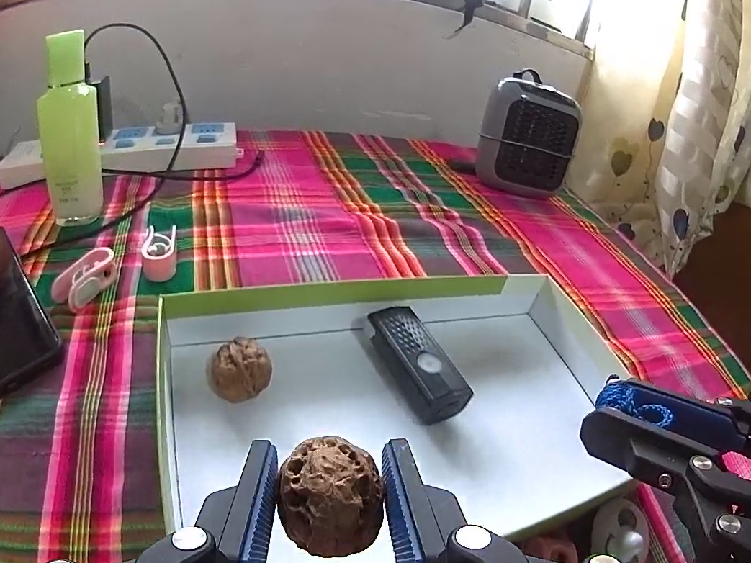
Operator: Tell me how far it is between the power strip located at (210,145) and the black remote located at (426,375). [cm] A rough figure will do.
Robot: Looks like 31 centimeters.
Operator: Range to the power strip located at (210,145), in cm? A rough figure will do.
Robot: It's about 38 centimeters away.
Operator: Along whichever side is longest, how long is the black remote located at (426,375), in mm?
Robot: Probably 66 millimeters.
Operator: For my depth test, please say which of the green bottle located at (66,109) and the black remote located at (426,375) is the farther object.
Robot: The green bottle is the farther one.
